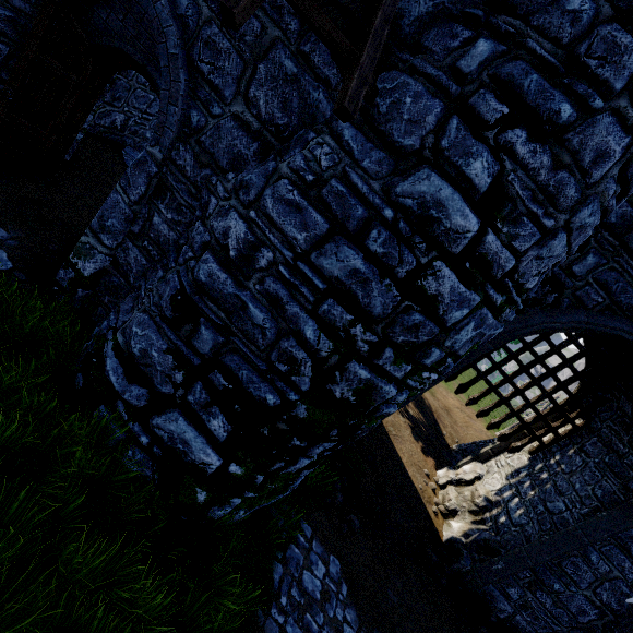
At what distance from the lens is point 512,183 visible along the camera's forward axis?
132 inches

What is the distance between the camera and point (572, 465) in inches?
376

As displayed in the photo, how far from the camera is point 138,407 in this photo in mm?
4654

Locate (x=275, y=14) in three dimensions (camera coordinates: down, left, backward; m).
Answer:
(-3.40, 0.47, -3.90)

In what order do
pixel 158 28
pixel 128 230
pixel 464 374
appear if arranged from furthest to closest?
pixel 464 374, pixel 128 230, pixel 158 28

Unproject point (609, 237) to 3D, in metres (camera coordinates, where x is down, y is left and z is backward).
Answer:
(-1.46, -5.36, -6.38)

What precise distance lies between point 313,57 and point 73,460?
549 centimetres

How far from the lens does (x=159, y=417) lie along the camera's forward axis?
462cm

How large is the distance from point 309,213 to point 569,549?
31.3 feet

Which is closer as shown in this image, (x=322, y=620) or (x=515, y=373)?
(x=322, y=620)

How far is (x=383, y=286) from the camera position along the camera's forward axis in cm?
362

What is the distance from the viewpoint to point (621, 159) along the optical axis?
11.3 ft

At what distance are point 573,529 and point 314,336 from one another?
848 centimetres

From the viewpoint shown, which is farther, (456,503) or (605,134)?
(456,503)

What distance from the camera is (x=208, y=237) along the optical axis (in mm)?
4290

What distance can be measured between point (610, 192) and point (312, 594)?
6.74 m

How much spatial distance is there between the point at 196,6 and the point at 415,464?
12779mm

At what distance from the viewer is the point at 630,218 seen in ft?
20.4

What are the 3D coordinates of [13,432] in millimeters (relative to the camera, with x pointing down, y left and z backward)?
(1320, 3455, -3999)

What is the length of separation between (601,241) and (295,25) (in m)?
6.35

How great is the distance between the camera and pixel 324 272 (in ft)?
12.1

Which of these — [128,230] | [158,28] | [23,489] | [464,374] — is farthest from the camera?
[464,374]

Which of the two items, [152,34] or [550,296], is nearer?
[152,34]
